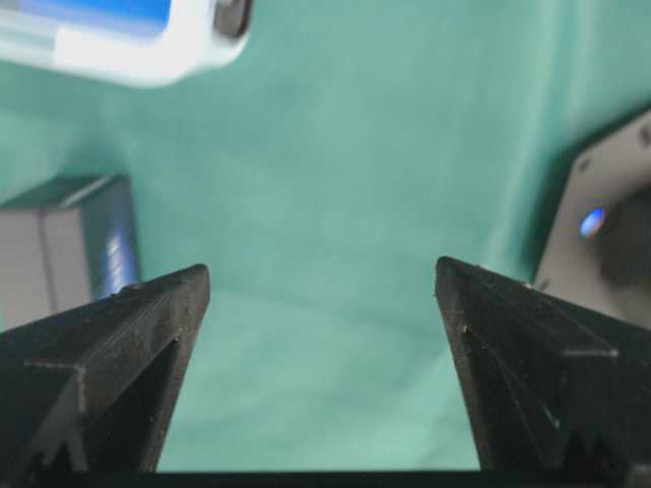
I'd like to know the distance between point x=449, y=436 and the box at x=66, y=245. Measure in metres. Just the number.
0.299

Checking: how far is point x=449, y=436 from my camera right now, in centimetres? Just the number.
48.4

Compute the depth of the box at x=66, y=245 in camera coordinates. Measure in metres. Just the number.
0.354

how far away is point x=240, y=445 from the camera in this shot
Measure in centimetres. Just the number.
49.1

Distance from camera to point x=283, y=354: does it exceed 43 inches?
no

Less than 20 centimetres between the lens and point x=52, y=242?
no

